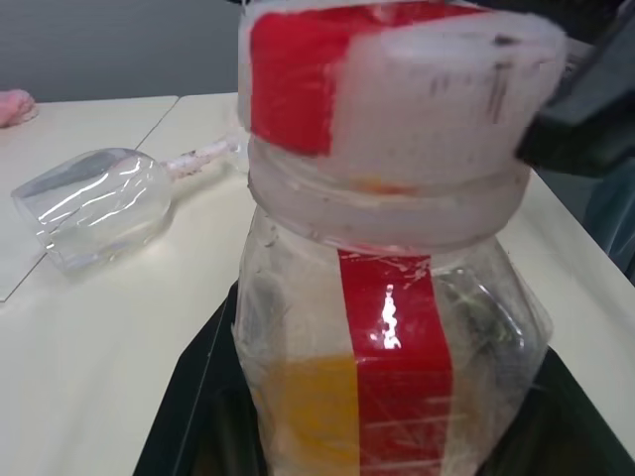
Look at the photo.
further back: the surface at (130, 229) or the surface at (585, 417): The surface at (130, 229)
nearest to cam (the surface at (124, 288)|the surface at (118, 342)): The surface at (118, 342)
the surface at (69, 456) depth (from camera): 0.170 m
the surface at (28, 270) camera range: 0.268 m
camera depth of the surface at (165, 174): 0.288 m
